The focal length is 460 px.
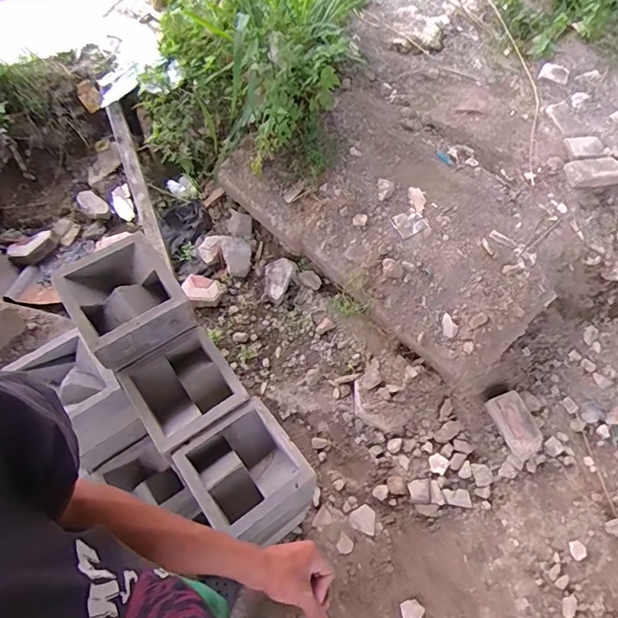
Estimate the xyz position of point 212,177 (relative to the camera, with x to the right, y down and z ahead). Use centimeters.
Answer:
(-37.2, -51.0, 177.1)

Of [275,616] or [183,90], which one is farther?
[183,90]

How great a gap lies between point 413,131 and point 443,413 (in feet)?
3.367

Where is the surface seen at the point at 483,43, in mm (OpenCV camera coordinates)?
(798, -1212, 2090)

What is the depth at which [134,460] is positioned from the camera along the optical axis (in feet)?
3.923

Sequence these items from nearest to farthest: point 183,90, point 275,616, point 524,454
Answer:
point 275,616 → point 524,454 → point 183,90

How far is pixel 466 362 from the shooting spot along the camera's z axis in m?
1.480

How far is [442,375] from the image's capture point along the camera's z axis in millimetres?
1510

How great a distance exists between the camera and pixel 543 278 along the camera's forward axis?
5.002 ft

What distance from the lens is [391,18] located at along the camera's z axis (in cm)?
216.5

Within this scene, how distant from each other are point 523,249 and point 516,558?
970 mm

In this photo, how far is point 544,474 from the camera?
1.482 metres

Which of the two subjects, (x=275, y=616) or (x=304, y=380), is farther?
(x=304, y=380)

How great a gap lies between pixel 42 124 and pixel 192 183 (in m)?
0.552

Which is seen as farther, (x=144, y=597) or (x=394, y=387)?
(x=394, y=387)

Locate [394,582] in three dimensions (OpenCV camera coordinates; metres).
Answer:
(0.253, 0.809, 1.353)

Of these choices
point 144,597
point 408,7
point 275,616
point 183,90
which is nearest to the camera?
point 144,597

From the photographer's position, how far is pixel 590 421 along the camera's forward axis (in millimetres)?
1552

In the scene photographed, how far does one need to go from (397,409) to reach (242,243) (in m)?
0.845

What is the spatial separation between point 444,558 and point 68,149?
198.9 cm

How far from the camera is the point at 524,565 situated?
1373 mm

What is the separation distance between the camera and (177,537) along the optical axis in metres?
0.500

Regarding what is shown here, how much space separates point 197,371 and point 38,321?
868 millimetres
